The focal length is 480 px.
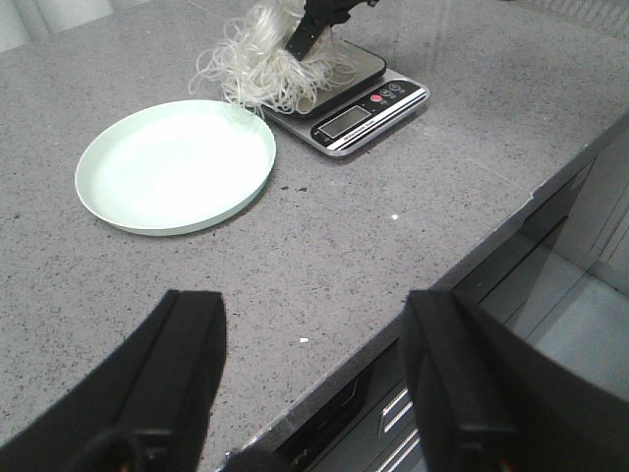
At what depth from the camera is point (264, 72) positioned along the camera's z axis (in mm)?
458

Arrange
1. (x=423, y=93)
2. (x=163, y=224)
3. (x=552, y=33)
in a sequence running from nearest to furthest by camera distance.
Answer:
1. (x=163, y=224)
2. (x=423, y=93)
3. (x=552, y=33)

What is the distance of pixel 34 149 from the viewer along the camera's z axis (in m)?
0.50

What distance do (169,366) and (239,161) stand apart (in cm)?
39.1

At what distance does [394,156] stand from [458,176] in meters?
0.06

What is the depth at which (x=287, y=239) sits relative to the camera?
1.316 feet

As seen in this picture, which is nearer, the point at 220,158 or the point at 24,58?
the point at 220,158

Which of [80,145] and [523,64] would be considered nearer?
[80,145]

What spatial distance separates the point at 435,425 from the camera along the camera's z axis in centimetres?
8.6

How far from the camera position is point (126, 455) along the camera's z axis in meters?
0.07

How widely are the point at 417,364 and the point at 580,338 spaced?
55.17 inches

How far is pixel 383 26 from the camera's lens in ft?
2.17

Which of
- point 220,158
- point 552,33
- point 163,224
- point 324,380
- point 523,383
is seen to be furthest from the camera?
point 552,33

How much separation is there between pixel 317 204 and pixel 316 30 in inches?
6.14

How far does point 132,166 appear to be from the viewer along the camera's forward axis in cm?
46.8

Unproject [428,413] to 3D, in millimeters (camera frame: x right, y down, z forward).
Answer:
(21, 37, 91)

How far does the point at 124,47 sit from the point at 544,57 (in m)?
0.54

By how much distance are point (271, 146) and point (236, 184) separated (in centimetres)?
5.0

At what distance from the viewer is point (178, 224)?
15.31 inches

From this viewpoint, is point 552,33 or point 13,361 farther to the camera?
point 552,33

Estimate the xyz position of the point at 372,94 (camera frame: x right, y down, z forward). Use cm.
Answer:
(6.0, -12.4, 50.3)

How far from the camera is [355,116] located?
0.48 metres

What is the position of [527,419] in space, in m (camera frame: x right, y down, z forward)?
(0.032, 0.031, 0.074)
